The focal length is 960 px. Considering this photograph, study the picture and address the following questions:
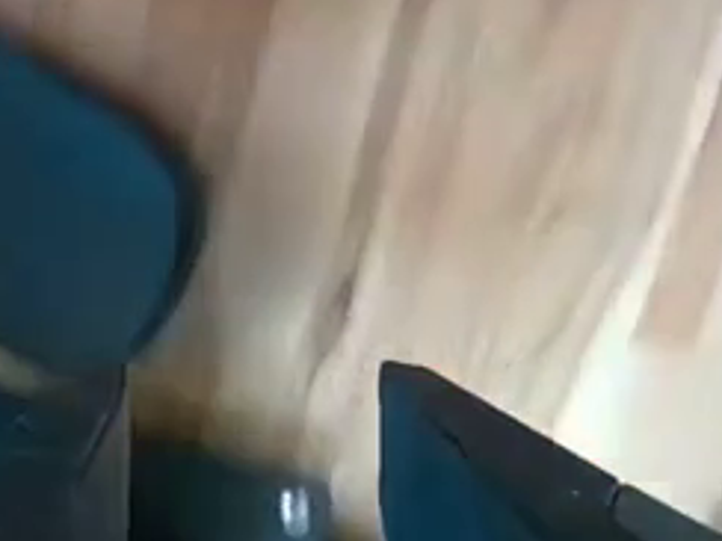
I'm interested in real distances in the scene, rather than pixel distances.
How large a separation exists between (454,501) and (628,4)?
0.212 m

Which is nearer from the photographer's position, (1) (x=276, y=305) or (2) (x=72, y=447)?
(2) (x=72, y=447)

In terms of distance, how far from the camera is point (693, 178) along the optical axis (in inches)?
10.74

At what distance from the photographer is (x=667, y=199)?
0.897 feet

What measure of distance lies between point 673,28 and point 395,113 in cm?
7.4

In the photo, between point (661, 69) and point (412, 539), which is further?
point (661, 69)

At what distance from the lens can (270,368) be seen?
0.274 meters

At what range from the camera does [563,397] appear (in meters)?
0.280

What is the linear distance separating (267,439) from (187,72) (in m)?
0.106

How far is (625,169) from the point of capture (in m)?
0.271

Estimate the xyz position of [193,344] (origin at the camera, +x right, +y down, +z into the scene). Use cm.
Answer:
(-4.8, 2.1, 27.0)

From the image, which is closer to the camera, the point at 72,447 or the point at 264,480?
the point at 72,447

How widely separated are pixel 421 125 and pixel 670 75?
0.213ft

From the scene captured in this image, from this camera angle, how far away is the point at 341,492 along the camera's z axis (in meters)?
0.280

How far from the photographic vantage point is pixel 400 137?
26.7cm

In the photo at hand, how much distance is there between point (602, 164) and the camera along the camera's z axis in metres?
0.271

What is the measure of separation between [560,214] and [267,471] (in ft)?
0.347

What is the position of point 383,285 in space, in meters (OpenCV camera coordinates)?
(0.005, 0.004, 0.273)

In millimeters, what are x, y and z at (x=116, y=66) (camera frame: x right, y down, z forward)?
(-68, -57, 260)

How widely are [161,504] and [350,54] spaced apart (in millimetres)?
133

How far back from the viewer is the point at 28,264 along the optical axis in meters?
0.249
